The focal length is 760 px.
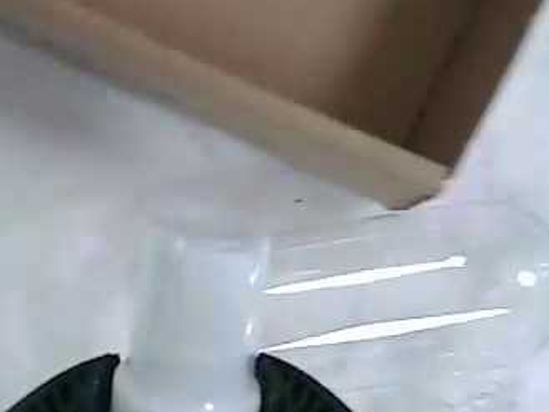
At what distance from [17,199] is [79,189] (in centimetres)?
1.8

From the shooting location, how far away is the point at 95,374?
0.400 ft

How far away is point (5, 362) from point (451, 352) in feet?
0.416

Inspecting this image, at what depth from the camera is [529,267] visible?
224 millimetres

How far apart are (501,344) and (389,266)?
0.128 ft

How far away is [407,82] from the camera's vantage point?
0.219m

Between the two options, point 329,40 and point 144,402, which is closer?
point 144,402

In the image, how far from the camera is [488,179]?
22.3cm

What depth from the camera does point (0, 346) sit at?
0.207m

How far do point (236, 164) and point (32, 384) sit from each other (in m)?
0.086

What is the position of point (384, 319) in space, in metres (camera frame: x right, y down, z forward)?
(0.031, 0.032, 0.218)

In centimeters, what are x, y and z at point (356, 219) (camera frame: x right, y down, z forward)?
(2.3, 0.4, 21.7)

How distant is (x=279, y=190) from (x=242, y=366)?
0.097 m

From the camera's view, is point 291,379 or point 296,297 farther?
point 296,297

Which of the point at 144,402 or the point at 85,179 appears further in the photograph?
the point at 85,179

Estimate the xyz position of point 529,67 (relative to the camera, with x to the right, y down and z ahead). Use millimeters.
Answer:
(70, -38, 225)

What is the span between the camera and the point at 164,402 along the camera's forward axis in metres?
0.116

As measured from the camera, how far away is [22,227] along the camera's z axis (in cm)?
20.8

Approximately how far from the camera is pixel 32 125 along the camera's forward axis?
20.9 centimetres

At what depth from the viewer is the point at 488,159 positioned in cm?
22.3

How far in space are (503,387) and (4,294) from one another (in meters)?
0.144
